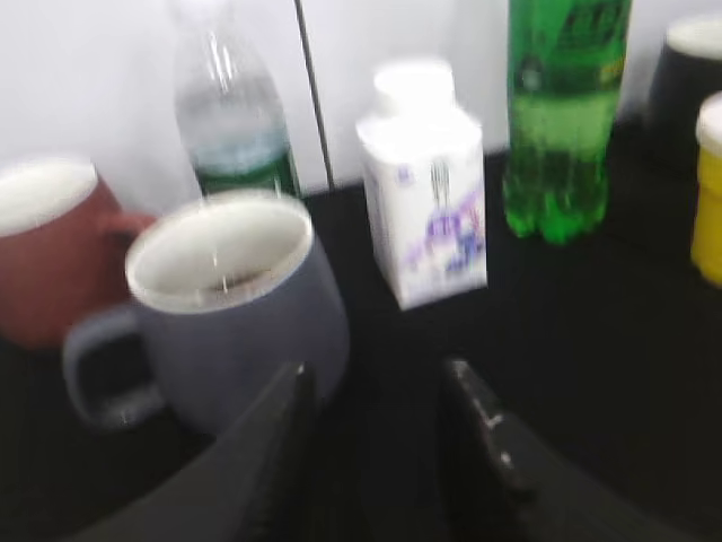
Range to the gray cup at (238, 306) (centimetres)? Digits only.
19.3
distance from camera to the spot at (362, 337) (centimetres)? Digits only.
28.1
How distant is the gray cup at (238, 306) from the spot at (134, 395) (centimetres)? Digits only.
10.2
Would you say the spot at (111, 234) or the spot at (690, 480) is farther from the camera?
spot at (111, 234)
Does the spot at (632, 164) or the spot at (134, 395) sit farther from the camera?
spot at (632, 164)
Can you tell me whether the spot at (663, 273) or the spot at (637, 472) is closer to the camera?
spot at (637, 472)
